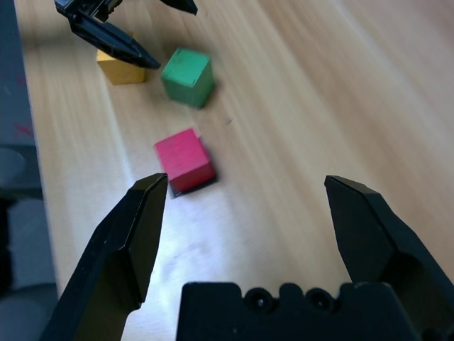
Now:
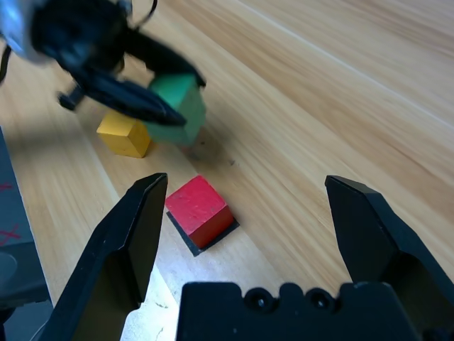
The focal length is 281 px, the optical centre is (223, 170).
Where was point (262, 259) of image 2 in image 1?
[230, 215]
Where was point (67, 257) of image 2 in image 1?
[64, 171]
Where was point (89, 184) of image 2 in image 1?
[93, 108]
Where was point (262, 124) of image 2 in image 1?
[268, 89]
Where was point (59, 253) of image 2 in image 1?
[57, 166]
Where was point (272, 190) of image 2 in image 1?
[257, 156]
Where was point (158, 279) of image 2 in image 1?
hidden
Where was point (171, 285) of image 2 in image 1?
hidden
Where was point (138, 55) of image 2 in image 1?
out of view
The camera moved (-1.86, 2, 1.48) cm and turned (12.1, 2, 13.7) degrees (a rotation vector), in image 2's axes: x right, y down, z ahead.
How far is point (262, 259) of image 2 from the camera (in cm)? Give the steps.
Match in image 1: (230, 215)
Lens distortion: small
Without the rotation = (230, 215) rotated by (-12.1, -2, -13.7) degrees = (239, 276)
Parallax in x = 239 − 262 = -23 px
Pixels from centre = 239 − 223 = 16 px
Depth = (focal length × move right − pixels from centre × move ahead) / parallax = (281 × (-1.86) − 16 × 1.48) / (-23) = (-522.66 − 23.68) / (-23) = -546.34 / (-23) = 23.8 cm
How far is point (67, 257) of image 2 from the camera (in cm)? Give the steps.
Match in image 1: (64, 171)
Lens distortion: small
Without the rotation = (64, 171) rotated by (-12.1, -2, -13.7) degrees = (57, 273)
Parallax in y = 273 − 257 = 16 px
Pixels from centre = 273 − 170 = 103 px
Depth = (focal length × move down − pixels from centre × move ahead) / parallax = (281 × 2 − 103 × 1.48) / 16 = (562 − 152.44) / 16 = 409.56 / 16 = 25.6 cm
